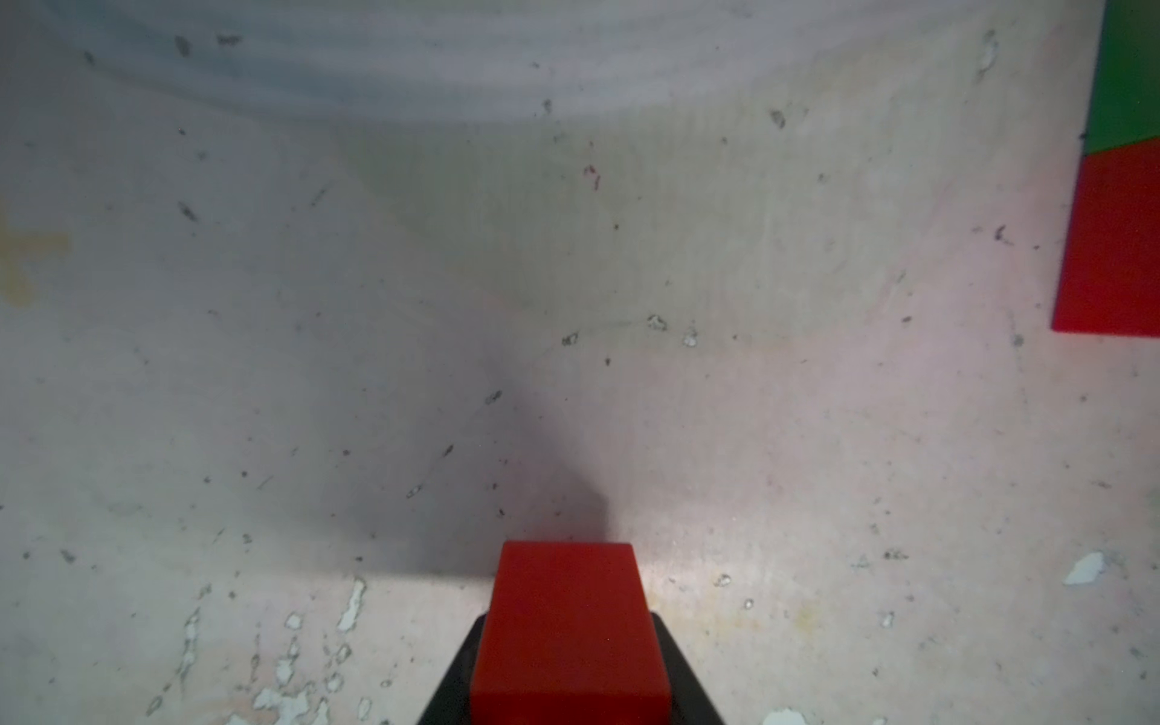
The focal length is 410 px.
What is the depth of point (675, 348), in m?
0.099
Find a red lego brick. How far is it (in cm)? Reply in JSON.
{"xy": [570, 666], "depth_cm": 6.8}
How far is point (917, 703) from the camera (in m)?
0.127
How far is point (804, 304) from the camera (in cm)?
9.8
